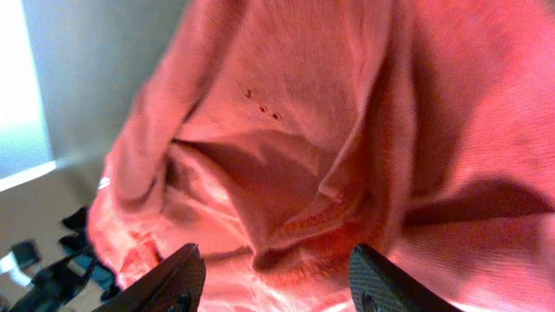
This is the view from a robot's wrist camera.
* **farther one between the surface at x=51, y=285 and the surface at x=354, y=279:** The surface at x=51, y=285.
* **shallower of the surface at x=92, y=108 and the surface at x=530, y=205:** The surface at x=530, y=205.
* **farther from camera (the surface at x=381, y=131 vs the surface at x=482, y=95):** The surface at x=381, y=131.
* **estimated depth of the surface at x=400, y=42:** 83 millimetres.
